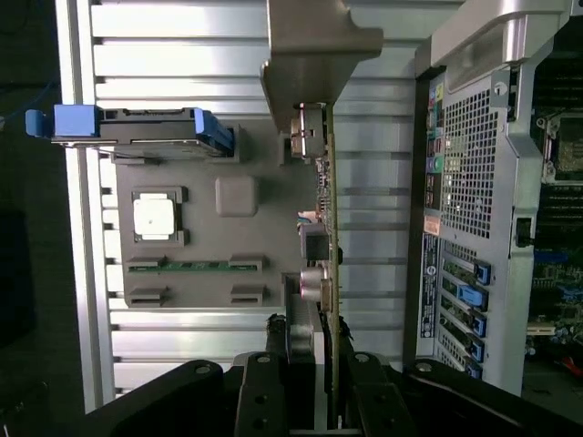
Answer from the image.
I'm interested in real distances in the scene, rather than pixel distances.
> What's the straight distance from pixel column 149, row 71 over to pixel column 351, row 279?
approx. 320 mm
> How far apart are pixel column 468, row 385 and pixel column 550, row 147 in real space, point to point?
approx. 385 mm
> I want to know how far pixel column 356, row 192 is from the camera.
approx. 401 mm
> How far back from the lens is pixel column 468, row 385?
approx. 92 mm
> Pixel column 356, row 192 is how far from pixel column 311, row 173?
approx. 56 mm
